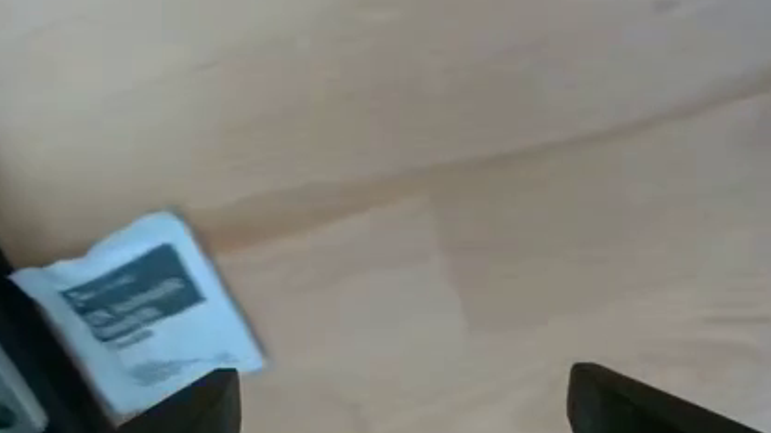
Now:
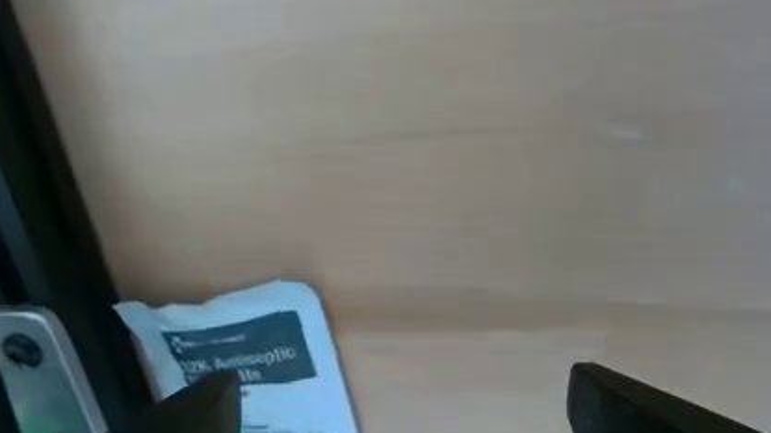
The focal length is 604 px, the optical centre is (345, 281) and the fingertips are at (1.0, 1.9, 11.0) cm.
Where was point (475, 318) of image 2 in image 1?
[322, 209]
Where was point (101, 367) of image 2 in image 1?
[9, 331]
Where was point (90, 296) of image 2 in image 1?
out of view
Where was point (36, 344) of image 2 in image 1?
out of view
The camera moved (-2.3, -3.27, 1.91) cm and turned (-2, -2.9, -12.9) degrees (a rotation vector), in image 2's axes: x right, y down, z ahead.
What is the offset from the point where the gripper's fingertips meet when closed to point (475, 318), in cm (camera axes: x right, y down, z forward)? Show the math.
Same point in image 1: (322, 209)
Lens distortion: small
Without the rotation = (322, 209) rotated by (2, 2.9, 12.9) degrees = (371, 188)
Parallax in y = 188 − 318 = -130 px
Pixels from centre = 188 − 281 = -93 px
Depth = (focal length × move down − pixels from centre × move ahead) / parallax = (604 × (-3.27) − (-93) × 1.91) / (-130) = (-1975.08 − (-177.63)) / (-130) = -1797.45 / (-130) = 13.8 cm
Right of the camera = (x − centre x) × depth / focal length = (475 − 345) × 13.8 / 604 = 3.0 cm
Down from the camera = (y − centre y) × depth / focal length = (318 − 281) × 13.8 / 604 = 0.8 cm
Offset = (right, down, depth) − fingertips = (3.0, 0.8, 13.8) − (1.0, 1.9, 11.0) = (2.0, -1.1, 2.8) cm
Between the fingers? no
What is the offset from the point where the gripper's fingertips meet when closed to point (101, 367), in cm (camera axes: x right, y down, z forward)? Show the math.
Same point in image 1: (9, 331)
Lens distortion: small
Without the rotation = (9, 331) rotated by (2, 2.9, 12.9) degrees = (48, 238)
Parallax in y = 238 − 367 = -129 px
Pixels from centre = 238 − 281 = -43 px
Depth = (focal length × move down − pixels from centre × move ahead) / parallax = (604 × (-3.27) − (-43) × 1.91) / (-129) = (-1975.08 − (-82.13)) / (-129) = -1892.95 / (-129) = 14.7 cm
Right of the camera = (x − centre x) × depth / focal length = (101 − 345) × 14.7 / 604 = -5.9 cm
Down from the camera = (y − centre y) × depth / focal length = (367 − 281) × 14.7 / 604 = 2.1 cm
Offset = (right, down, depth) − fingertips = (-5.9, 2.1, 14.7) − (1.0, 1.9, 11.0) = (-6.9, 0.2, 3.7) cm
Between the fingers? no
